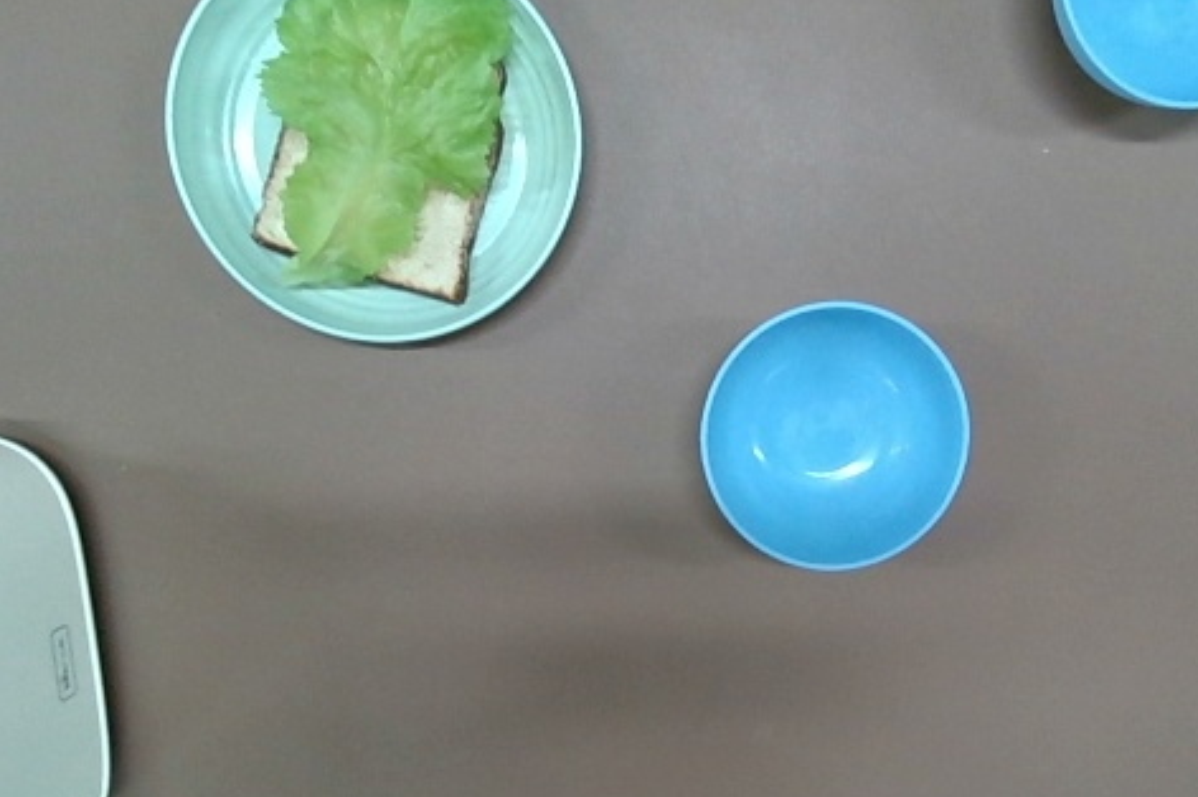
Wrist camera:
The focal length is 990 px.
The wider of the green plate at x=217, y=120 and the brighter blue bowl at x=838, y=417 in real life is the green plate.
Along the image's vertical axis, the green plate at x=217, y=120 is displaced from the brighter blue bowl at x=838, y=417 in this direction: up.
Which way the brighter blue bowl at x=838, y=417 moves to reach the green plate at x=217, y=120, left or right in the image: left.
